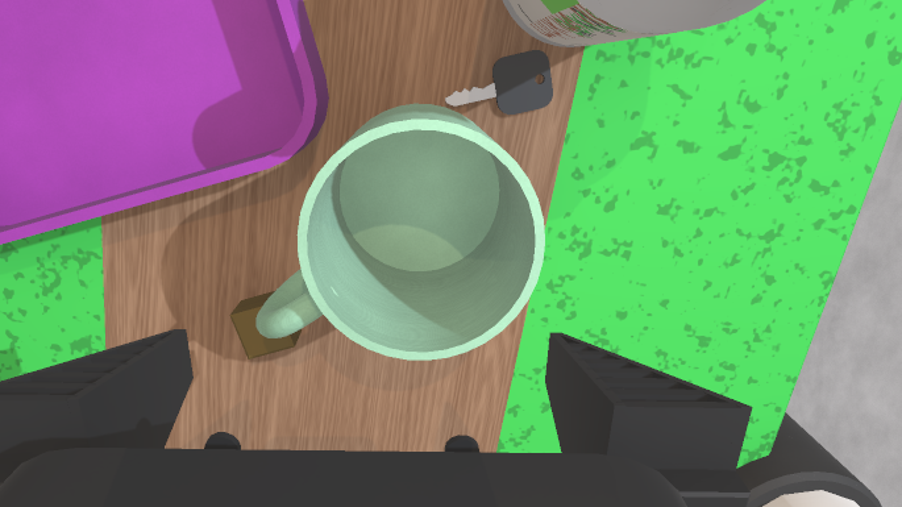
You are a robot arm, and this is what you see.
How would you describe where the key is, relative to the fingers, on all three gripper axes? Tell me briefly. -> 5.1 cm to the right, 4.4 cm up and 15.9 cm forward to get there.
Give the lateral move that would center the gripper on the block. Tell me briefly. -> 6.3 cm to the left, more or less.
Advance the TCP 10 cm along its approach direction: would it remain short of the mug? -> yes
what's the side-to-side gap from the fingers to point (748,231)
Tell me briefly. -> My estimate is 16.2 cm to the right.
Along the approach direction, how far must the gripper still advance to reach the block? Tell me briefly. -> 13.4 cm in the pointing direction.
